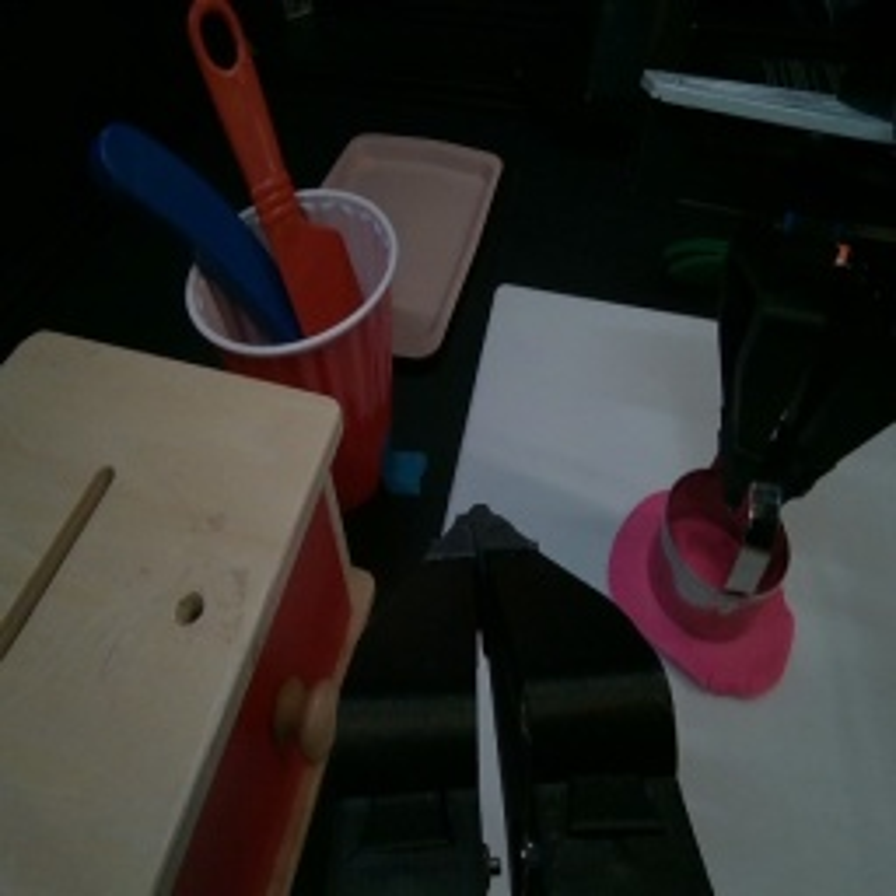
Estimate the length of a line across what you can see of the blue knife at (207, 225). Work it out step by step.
Physical size ~ 2.6 cm
Edge pixels: (189, 244), (228, 204)
Apparent size = sqrt((228 - 189)**2 + (244 - 204)**2) = 56 px
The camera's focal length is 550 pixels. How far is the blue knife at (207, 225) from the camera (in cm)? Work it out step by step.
Distance from the camera = focal length * physical size / apparent size = 550 * 2.6 / 56 = 25.5 cm
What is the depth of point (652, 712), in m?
0.07
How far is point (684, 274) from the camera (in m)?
0.39
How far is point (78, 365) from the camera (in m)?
0.22
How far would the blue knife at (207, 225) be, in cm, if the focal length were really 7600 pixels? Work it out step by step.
Distance from the camera = focal length * physical size / apparent size = 7600 * 2.6 / 56 = 352.9 cm
